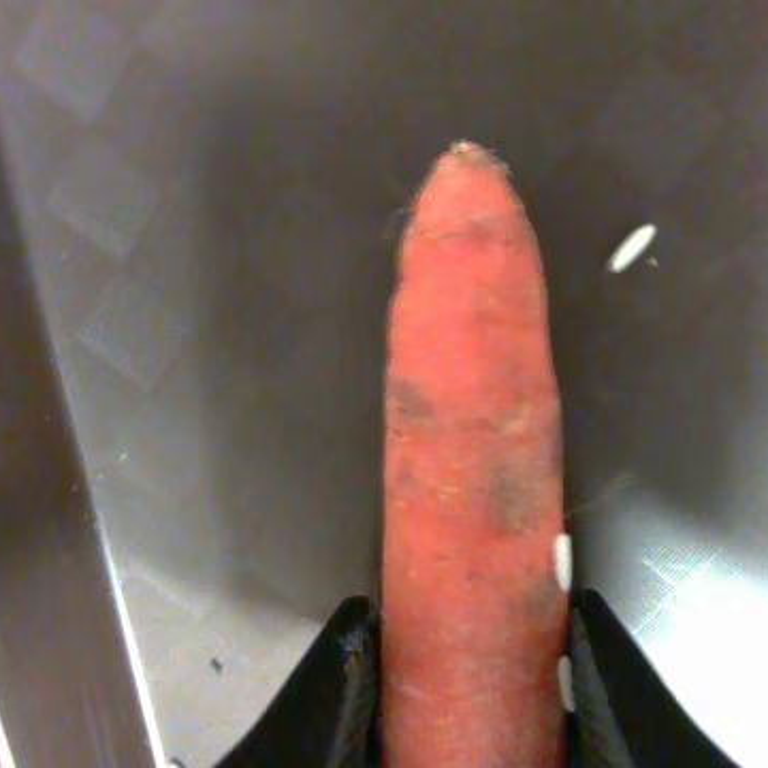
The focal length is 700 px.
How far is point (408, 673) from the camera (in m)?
0.077
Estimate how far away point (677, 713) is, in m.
0.062
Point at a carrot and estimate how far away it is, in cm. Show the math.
Position in the image: (474, 598)
Edge pixels: (385, 455), (560, 455)
Size in the image = 560 - 385 = 175 px
Physical size ~ 2.0 cm
Depth = focal length * physical size / size in the image = 700 * 2.0 / 175 = 8.0 cm
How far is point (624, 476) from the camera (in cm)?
9.3
